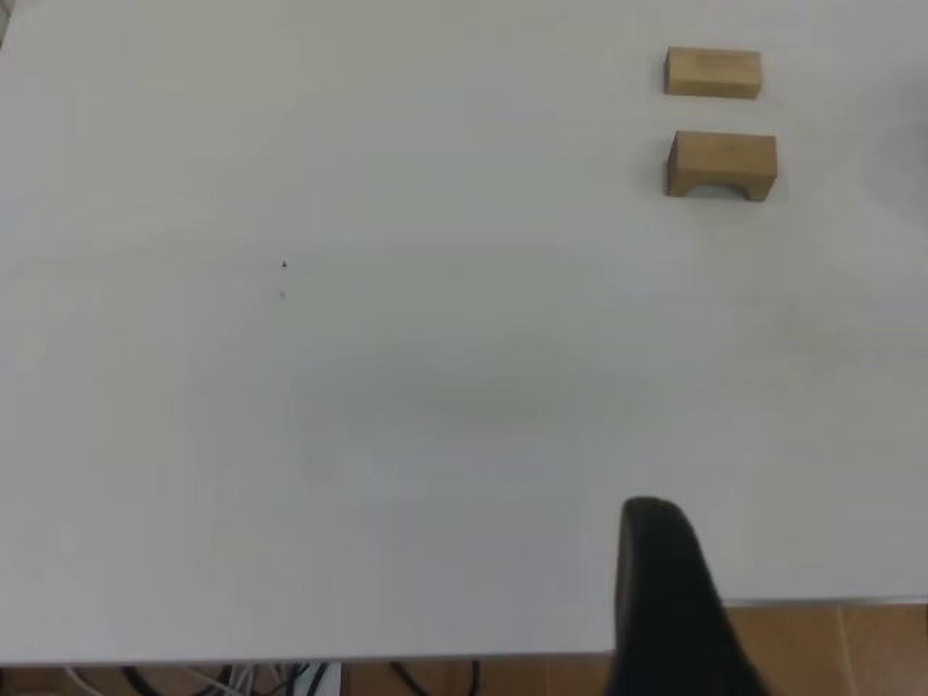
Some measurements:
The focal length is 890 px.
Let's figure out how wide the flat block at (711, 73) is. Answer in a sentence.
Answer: It's about 2.9cm across.
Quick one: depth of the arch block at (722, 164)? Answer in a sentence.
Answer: The camera is 52.9cm from the arch block at (722, 164).
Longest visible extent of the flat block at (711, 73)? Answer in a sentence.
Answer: It's about 6.1cm long.
